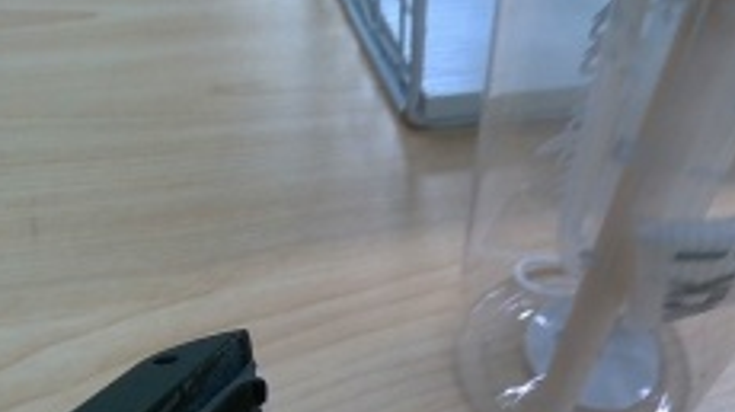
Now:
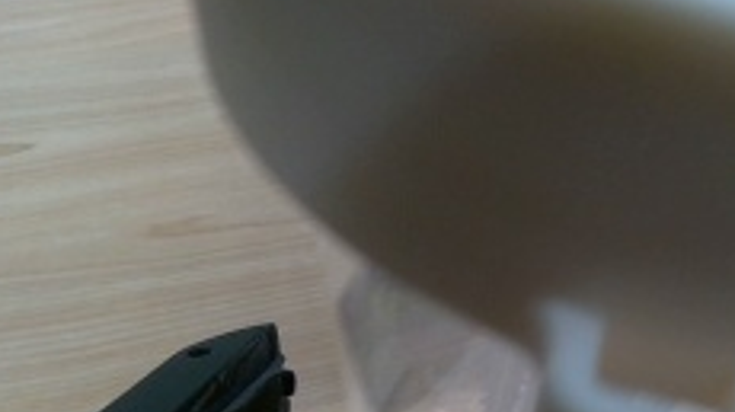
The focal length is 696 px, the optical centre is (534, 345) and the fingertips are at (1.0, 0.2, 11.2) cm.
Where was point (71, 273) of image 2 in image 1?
[146, 118]
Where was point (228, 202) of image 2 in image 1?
[284, 71]
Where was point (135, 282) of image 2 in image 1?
[205, 129]
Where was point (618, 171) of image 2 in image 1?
out of view
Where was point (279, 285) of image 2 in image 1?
[339, 139]
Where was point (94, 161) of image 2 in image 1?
[155, 30]
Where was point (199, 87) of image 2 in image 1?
out of view
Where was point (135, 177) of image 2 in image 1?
[195, 46]
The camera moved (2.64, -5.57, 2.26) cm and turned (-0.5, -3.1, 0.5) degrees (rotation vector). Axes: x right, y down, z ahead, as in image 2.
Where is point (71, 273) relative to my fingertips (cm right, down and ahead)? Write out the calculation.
In image 1: (146, 118)
Lens distortion: small
Corrected for the turn = (146, 118) rotated by (0.5, 3.1, -0.5) degrees = (191, 121)
Shift in y = 121 - 273 = -152 px
Pixels from centre = 121 - 345 = -224 px
Depth = (focal length · move down - pixels from centre · move ahead) / shift = (696 · (-5.57) - (-224) · 2.26) / (-152) = (-3876.72 - (-506.24)) / (-152) = -3370.48 / (-152) = 22.2 cm
Right of the camera = (x - centre x) · depth / focal length = (71 - 534) · 22.2 / 696 = -14.8 cm
Down from the camera = (y - centre y) · depth / focal length = (273 - 345) · 22.2 / 696 = -2.3 cm
From the fingertips = (right, down, depth) - fingertips = (-14.8, -2.3, 22.2) - (1.0, 0.2, 11.2) = (-15.8, -2.5, 11.0) cm
Is that point where the fingertips would close? no
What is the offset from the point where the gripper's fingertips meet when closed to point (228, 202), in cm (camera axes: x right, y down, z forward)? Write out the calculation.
In image 1: (284, 71)
Lens distortion: small
Corrected for the turn = (284, 71) rotated by (0.5, 3.1, -0.5) degrees = (323, 71)
Shift in y = 71 - 202 = -131 px
Pixels from centre = 71 - 345 = -274 px
Depth = (focal length · move down - pixels from centre · move ahead) / shift = (696 · (-5.57) - (-274) · 2.26) / (-131) = (-3876.72 - (-619.24)) / (-131) = -3257.48 / (-131) = 24.9 cm
Right of the camera = (x - centre x) · depth / focal length = (228 - 534) · 24.9 / 696 = -10.9 cm
Down from the camera = (y - centre y) · depth / focal length = (202 - 345) · 24.9 / 696 = -5.1 cm
From the fingertips = (right, down, depth) - fingertips = (-10.9, -5.1, 24.9) - (1.0, 0.2, 11.2) = (-11.9, -5.3, 13.7) cm
Is that point where the fingertips would close? no
